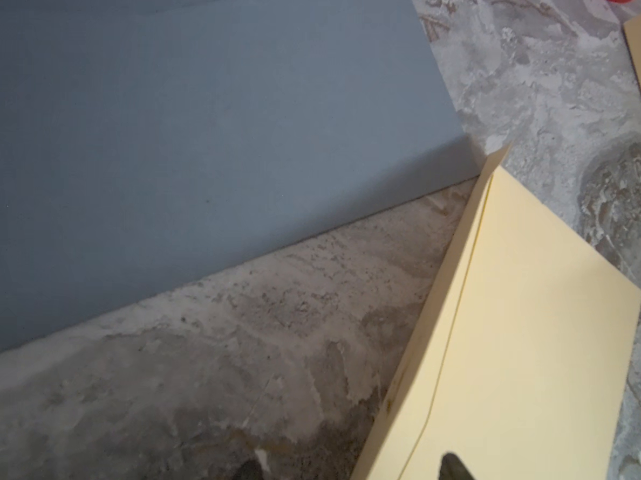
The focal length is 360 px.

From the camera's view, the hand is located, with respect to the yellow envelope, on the left.
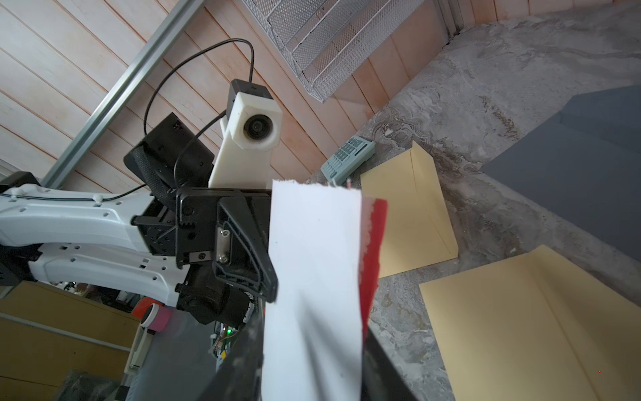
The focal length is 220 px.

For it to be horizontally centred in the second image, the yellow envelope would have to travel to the left.
